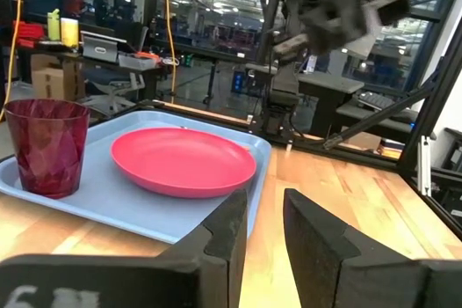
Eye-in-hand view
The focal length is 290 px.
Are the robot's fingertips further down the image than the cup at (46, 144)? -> yes
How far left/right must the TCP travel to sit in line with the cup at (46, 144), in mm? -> 244 millimetres to the left
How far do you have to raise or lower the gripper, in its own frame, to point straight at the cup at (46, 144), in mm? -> 53 millimetres down
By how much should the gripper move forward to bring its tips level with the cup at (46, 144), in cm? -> 22.9 centimetres
